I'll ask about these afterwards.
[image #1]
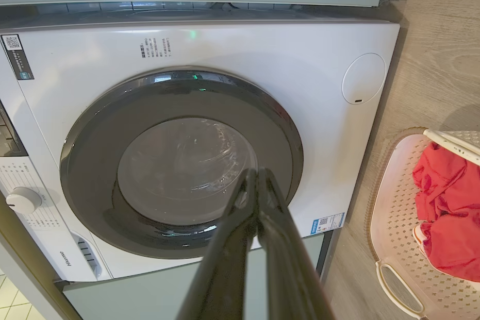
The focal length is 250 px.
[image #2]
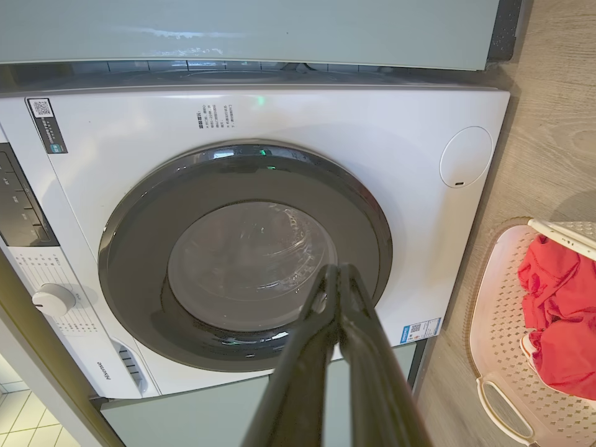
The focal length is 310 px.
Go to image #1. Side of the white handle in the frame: right.
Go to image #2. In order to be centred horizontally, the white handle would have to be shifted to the left.
